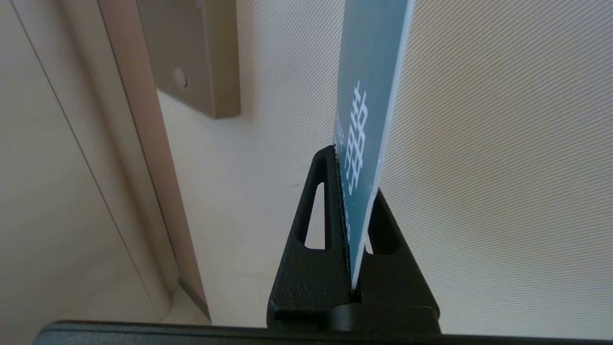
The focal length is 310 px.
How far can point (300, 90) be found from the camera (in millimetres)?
178

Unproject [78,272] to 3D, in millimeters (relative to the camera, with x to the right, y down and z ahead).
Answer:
(-475, 204, 630)

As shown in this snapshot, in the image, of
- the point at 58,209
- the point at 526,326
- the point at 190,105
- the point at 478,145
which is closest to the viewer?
the point at 478,145

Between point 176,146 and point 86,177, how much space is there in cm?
37.2

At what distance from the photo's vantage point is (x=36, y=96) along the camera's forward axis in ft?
1.51

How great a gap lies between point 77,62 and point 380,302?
0.61 meters

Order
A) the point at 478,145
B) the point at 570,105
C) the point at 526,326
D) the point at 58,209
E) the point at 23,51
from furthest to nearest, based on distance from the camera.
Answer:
1. the point at 58,209
2. the point at 23,51
3. the point at 526,326
4. the point at 478,145
5. the point at 570,105

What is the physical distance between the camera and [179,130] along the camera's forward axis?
30.0 centimetres

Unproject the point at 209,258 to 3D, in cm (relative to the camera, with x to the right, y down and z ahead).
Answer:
(-13.7, 11.7, 42.6)

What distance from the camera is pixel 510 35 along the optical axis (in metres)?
0.11

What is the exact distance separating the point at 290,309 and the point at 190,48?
7.06 inches

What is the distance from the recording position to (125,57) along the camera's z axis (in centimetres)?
53.2

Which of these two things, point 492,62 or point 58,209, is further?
point 58,209

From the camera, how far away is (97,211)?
611mm

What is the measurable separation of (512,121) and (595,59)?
0.097ft

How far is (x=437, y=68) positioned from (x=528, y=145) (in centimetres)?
4.7

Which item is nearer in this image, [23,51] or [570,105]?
[570,105]

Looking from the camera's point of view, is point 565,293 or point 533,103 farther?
point 565,293

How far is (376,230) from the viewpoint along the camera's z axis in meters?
0.10

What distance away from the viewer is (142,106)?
22.80 inches

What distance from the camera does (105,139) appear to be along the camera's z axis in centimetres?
57.4

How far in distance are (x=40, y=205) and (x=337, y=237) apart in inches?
25.32

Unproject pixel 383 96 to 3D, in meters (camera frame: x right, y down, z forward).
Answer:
(0.015, -0.015, 0.060)
